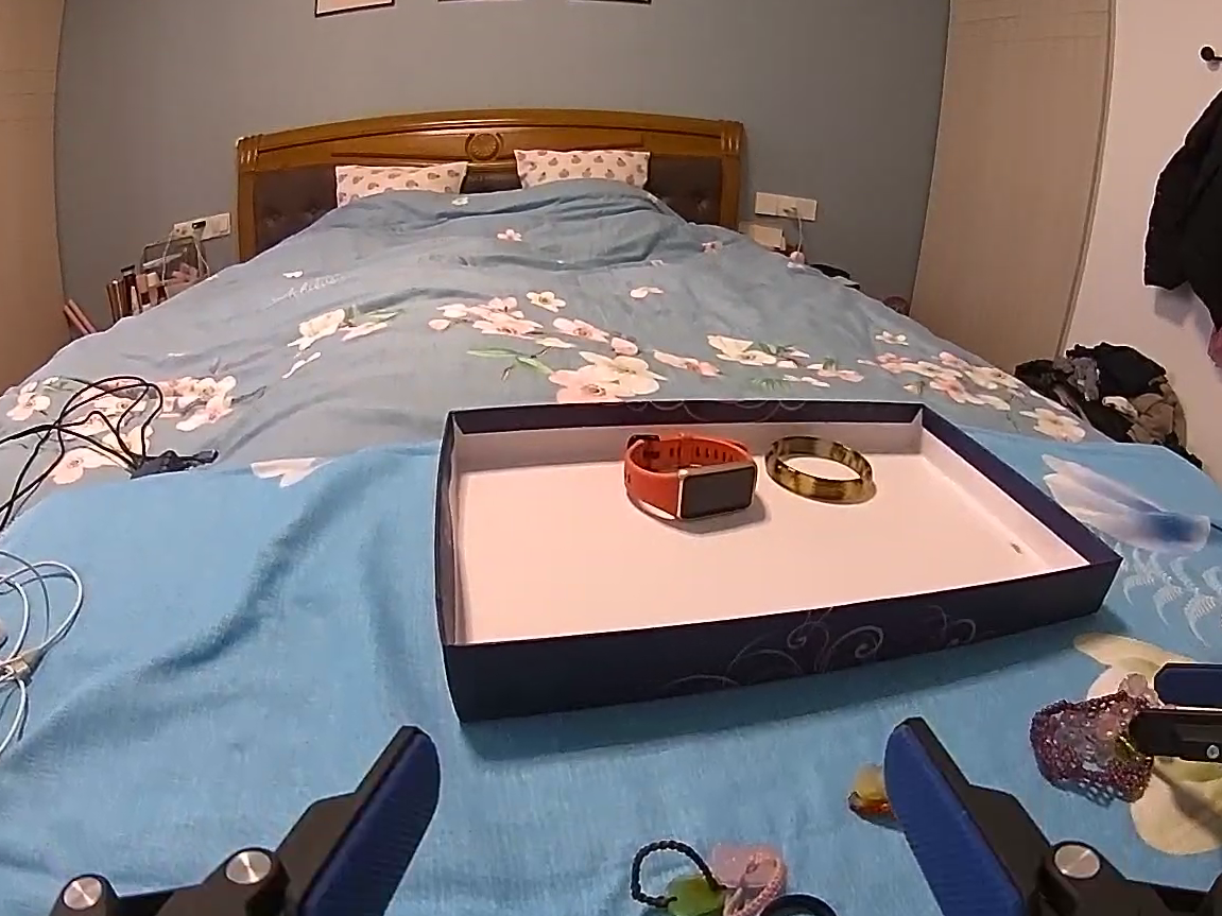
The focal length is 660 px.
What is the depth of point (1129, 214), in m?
1.368
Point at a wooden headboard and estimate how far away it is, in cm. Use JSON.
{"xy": [284, 170], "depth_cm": 167.0}
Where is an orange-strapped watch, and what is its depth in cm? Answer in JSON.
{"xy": [680, 477], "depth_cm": 29.4}
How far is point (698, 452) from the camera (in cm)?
35.1
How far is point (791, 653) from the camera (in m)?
0.218
